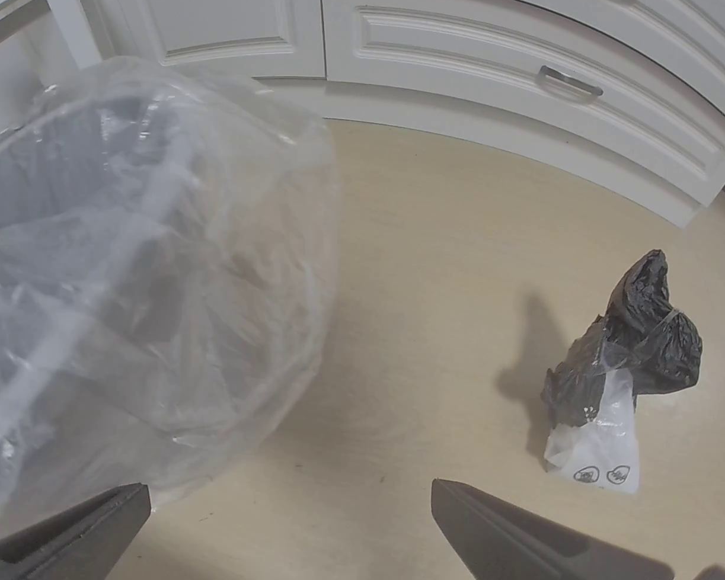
Which of the point at (448,566) or the point at (385,155) is the shorter distance from the camera? Tell me briefly. The point at (448,566) sits closer.
Which of the point at (387,352) or the point at (201,65) is the shorter distance from the camera? Tell me briefly. The point at (387,352) sits closer.
Which of the point at (460,298) or the point at (406,498) is the shorter distance from the camera? Tell me briefly. The point at (406,498) sits closer.
The point at (527,358) is how far from the camera? Tell me briefly. 32.1 centimeters, roughly.
what is distance between the point at (460,298) and the point at (385,155)
Tell me briefly. Looks like 29.1 centimeters.
